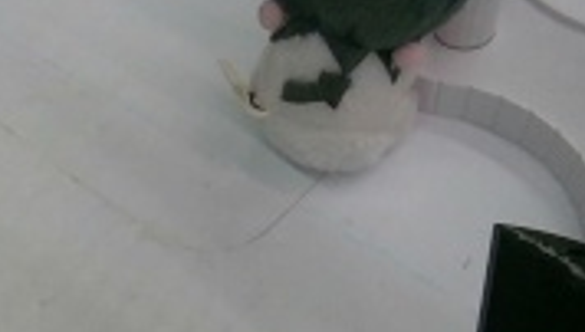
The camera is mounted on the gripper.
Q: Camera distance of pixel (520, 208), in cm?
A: 24.4 centimetres.
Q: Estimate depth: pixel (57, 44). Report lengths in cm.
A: 29.6 centimetres.
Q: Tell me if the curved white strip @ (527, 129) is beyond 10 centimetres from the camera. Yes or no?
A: Yes.
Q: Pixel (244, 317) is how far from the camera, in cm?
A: 22.0 centimetres.
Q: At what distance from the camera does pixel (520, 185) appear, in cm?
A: 24.9 centimetres.
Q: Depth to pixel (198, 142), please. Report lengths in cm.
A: 26.2 centimetres.
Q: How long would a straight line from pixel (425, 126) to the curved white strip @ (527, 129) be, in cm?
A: 3.2 centimetres.
